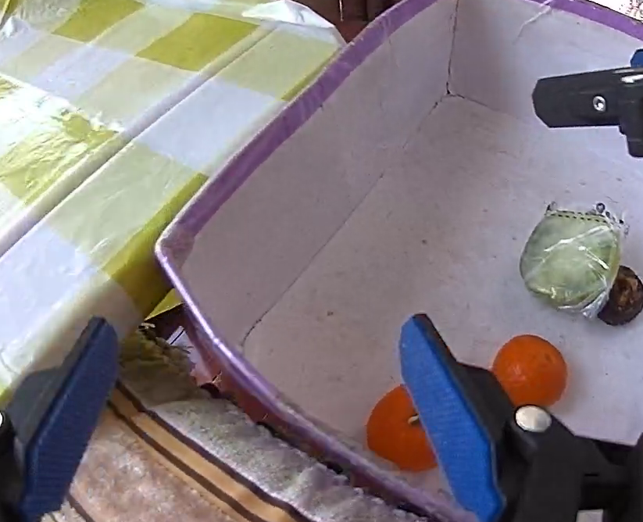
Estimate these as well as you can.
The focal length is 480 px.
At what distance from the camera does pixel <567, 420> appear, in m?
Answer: ~0.232 m
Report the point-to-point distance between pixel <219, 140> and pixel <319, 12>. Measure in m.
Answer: ~0.744 m
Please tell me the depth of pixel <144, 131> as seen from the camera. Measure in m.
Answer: ~0.209 m
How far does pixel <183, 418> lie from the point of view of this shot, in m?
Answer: ~0.170 m
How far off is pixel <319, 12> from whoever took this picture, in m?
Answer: ~0.821 m
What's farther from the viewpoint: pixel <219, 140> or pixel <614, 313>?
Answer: Pixel <614, 313>
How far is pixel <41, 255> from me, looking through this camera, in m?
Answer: ~0.169 m
